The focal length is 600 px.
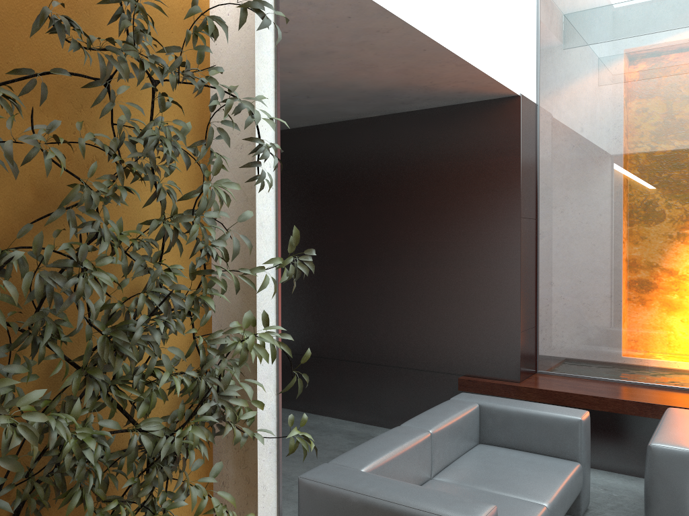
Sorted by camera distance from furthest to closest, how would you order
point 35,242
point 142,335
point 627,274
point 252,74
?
point 627,274 > point 252,74 > point 142,335 > point 35,242

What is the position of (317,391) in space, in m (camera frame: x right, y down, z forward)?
(-0.28, 1.38, 6.18)

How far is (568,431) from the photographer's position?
3807 millimetres

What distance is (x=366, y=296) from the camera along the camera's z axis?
229 inches

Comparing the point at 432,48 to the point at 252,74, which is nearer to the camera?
the point at 252,74

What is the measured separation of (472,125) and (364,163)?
1132mm

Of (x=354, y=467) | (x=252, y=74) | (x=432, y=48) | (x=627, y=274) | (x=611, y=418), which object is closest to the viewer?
(x=252, y=74)

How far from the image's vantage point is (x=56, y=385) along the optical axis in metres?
1.92

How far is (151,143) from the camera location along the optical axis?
6.09 ft

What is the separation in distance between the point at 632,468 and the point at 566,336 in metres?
1.17

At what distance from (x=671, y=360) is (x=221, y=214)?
4.17 meters

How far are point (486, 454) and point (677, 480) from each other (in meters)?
1.10

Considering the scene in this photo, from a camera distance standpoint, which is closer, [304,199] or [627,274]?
[627,274]

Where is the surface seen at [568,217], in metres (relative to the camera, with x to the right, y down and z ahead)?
(1.96, -0.35, 5.20)

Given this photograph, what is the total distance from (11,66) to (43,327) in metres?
0.79

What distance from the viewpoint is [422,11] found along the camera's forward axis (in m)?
3.49

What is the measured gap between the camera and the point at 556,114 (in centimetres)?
524

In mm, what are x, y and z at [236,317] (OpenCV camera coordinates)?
(-434, 239, 2396)

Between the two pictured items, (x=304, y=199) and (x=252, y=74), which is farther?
(x=304, y=199)

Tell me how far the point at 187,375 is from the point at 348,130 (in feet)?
13.8

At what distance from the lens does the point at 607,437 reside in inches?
182

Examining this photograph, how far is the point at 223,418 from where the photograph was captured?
6.66ft

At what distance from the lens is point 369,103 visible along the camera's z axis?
17.1 ft
